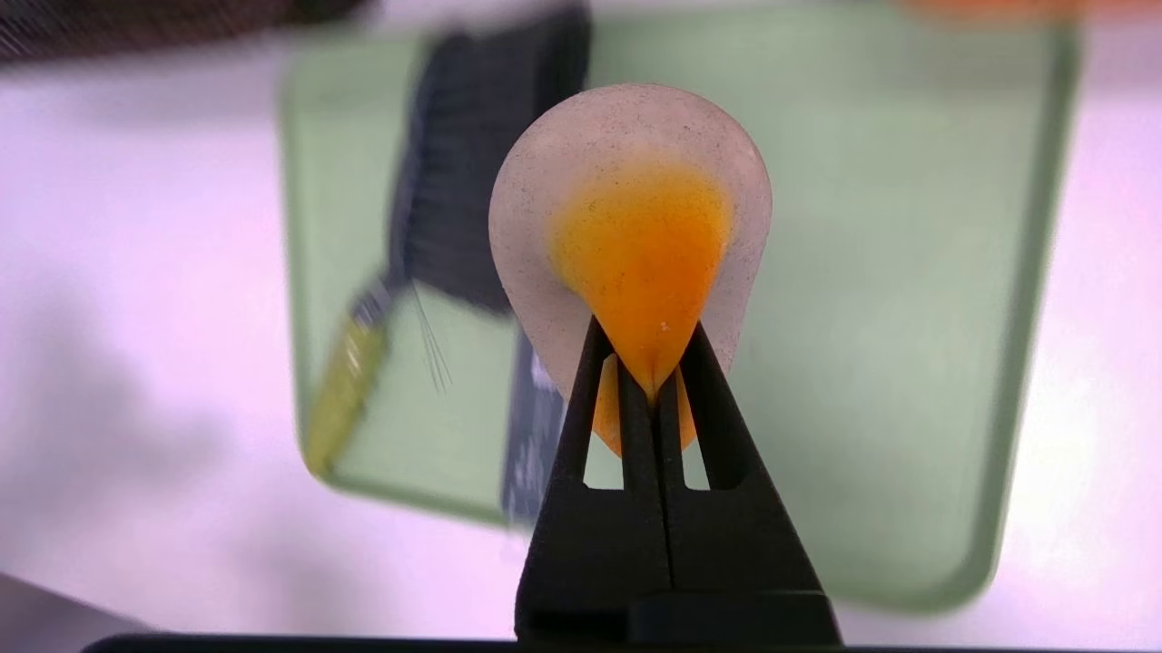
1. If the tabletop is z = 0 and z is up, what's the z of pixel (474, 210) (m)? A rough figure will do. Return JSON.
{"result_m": 0.05}
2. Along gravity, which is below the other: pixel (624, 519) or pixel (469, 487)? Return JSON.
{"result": "pixel (469, 487)"}
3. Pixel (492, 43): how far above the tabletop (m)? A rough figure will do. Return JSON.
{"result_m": 0.05}
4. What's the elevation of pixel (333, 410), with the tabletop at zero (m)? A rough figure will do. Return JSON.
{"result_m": 0.03}
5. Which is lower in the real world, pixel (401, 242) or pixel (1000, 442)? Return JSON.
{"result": "pixel (1000, 442)"}
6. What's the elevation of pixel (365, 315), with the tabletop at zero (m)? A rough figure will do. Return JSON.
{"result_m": 0.03}
